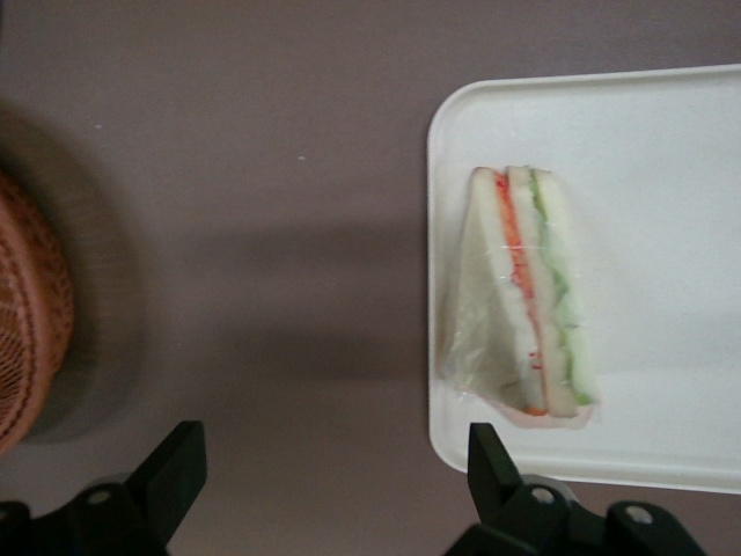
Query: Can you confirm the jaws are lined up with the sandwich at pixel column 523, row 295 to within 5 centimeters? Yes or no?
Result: No
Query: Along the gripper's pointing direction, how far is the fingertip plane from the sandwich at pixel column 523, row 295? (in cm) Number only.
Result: 9.5
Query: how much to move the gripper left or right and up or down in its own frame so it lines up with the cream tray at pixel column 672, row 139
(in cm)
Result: 18.6 to the right, then 11.9 up
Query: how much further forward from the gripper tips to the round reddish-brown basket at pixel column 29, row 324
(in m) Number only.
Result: 0.139
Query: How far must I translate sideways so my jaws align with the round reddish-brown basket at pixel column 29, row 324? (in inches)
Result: 8.6 to the left
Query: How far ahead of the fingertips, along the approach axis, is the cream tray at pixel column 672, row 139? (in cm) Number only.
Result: 11.6
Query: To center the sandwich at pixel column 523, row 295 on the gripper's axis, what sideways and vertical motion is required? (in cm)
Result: 9.7 to the right, then 3.0 up
